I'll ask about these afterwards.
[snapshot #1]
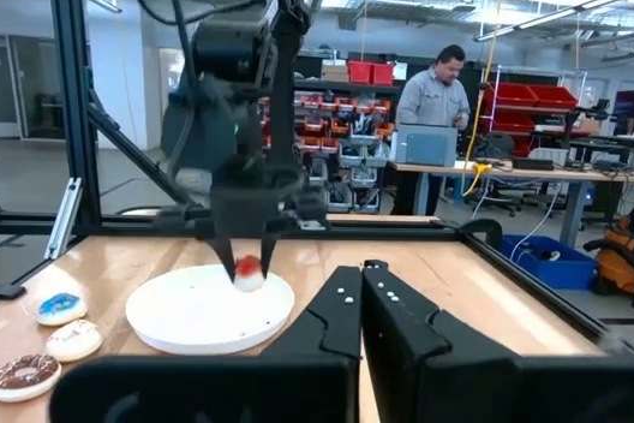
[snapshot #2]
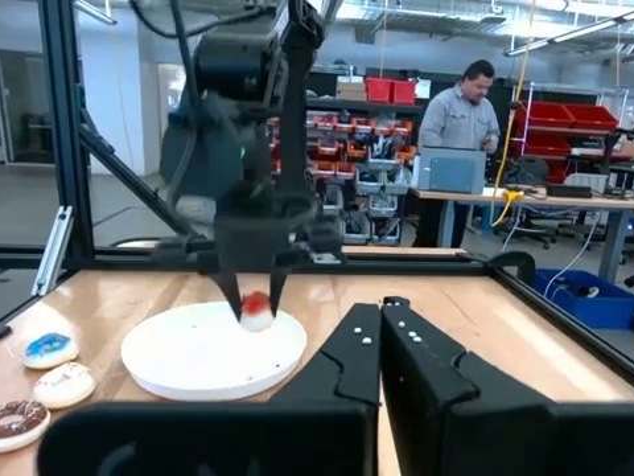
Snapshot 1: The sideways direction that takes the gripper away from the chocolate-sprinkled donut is right.
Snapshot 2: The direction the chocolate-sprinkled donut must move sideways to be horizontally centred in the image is right.
